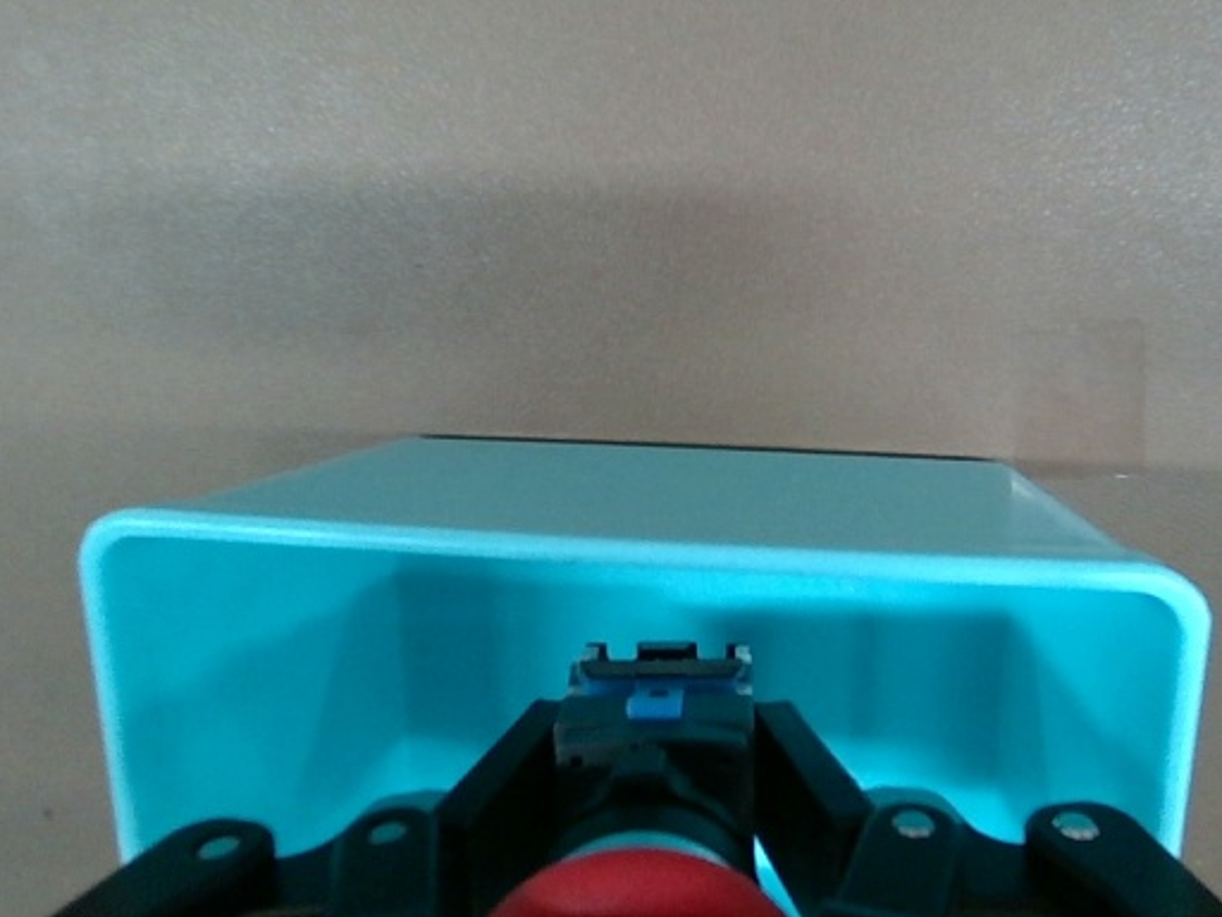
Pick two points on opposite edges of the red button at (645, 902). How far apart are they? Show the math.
Real span: about 2.7 cm
Opposite edges: (504, 902), (769, 902)
Span in the image = 769 - 504 = 265 px
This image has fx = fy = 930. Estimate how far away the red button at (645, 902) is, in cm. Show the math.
Depth = focal length * real span / span in the image = 930 * 2.7 / 265 = 9.5 cm
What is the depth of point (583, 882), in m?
0.094
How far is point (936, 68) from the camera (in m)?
0.170
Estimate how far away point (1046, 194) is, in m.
0.173
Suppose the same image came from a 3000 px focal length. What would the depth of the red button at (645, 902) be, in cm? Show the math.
Depth = focal length * real span / span in the image = 3000 * 2.7 / 265 = 30.6 cm
